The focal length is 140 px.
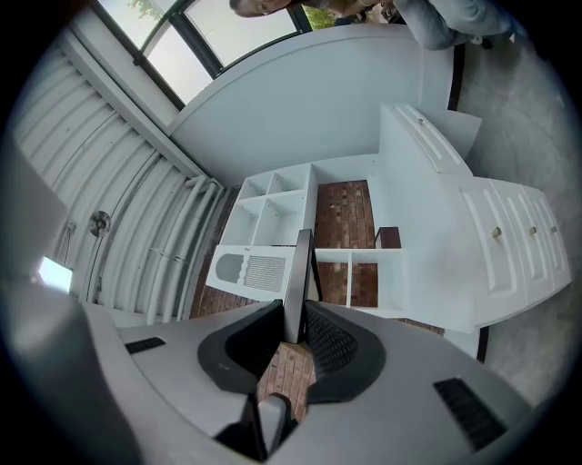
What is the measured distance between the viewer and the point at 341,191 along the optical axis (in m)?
1.144

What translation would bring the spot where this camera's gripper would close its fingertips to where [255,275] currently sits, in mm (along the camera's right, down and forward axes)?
(-202, 191, 615)

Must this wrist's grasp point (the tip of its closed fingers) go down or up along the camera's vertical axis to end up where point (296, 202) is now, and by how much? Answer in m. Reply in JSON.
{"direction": "up", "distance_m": 0.266}

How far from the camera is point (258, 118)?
0.927 m

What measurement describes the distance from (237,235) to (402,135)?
1221mm

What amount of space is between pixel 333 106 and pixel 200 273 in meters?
1.962

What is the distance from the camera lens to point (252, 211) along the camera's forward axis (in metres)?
1.172

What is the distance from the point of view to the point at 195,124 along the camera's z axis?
0.967 m

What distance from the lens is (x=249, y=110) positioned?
0.868 metres

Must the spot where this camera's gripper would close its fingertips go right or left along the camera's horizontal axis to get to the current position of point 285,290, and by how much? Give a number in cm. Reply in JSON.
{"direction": "left", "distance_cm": 3.5}

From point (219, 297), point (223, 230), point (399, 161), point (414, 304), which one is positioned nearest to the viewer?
point (414, 304)

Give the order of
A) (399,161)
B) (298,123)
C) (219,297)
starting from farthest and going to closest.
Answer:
(219,297) → (298,123) → (399,161)

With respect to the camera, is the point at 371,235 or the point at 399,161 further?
the point at 371,235

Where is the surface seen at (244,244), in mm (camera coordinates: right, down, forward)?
(-427, 114, 1133)

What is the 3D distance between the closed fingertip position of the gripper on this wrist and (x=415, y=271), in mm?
558

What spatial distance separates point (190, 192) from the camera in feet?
5.121

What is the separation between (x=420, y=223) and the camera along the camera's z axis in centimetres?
38.5

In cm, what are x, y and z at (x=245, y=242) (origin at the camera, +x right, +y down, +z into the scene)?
(-42.3, 9.2, 114.7)

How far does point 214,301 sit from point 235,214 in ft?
2.742

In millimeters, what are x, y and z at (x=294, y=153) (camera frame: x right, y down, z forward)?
(2, -739, 1188)

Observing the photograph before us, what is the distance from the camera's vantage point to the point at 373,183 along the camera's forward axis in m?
0.971

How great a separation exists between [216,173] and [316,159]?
4.154 ft

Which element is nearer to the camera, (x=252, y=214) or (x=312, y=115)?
(x=312, y=115)

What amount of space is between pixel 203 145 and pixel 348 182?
5.130ft

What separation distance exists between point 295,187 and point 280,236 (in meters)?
0.474

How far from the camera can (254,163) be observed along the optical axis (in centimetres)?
136.6

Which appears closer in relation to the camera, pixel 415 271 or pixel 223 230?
pixel 415 271
